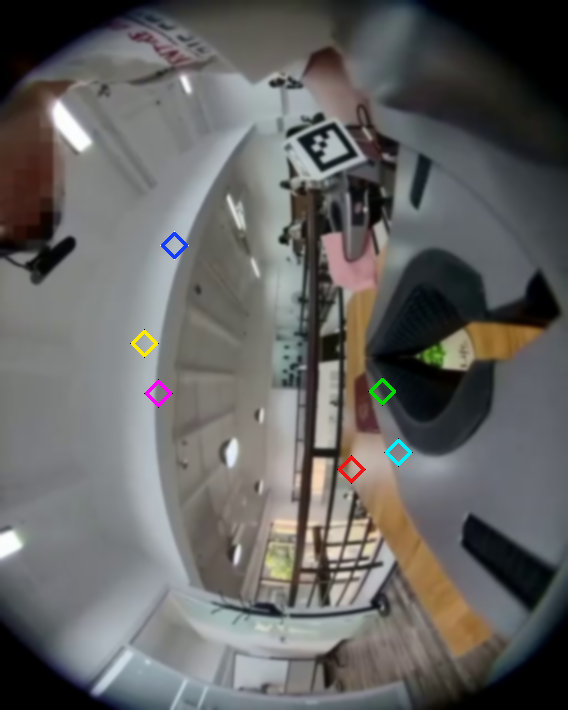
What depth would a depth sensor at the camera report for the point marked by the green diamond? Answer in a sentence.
The z-distance from the camera to the point marked by the green diamond is 6.6cm.
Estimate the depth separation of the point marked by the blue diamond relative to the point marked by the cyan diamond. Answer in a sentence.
The front-to-back separation from the point marked by the cyan diamond back to the point marked by the blue diamond is 117.4cm.
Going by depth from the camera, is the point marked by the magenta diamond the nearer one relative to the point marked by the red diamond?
Nope
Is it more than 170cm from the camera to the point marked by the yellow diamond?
Nope
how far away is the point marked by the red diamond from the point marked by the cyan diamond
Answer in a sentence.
A straight line from the point marked by the cyan diamond to the point marked by the red diamond would be 84.6cm long.
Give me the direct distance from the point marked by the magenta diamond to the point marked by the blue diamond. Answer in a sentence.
The direct distance between the point marked by the magenta diamond and the point marked by the blue diamond works out to 132.2cm.
